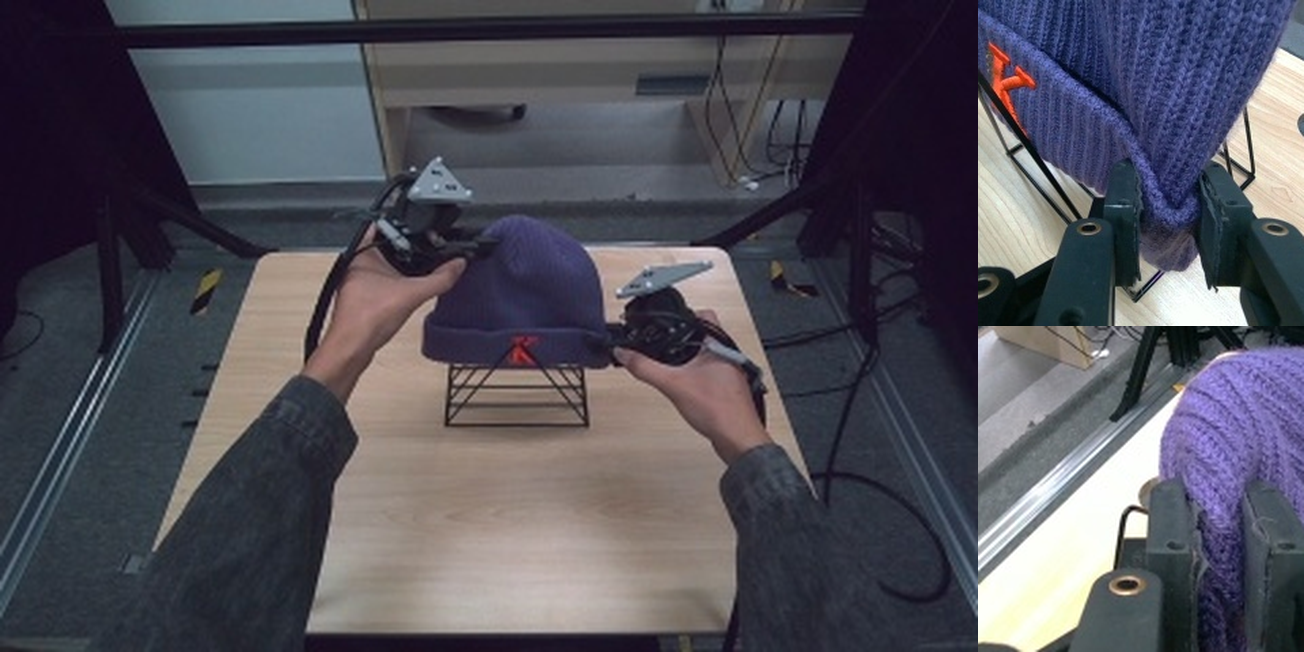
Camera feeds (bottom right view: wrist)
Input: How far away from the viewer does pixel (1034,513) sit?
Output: Estimated at 126 centimetres.
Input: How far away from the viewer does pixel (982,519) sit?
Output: Estimated at 128 centimetres.
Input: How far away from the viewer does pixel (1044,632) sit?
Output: Estimated at 39 centimetres.
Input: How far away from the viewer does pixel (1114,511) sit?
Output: Estimated at 46 centimetres.
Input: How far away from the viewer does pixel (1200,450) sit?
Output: Estimated at 11 centimetres.
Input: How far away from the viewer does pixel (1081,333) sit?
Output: Estimated at 158 centimetres.
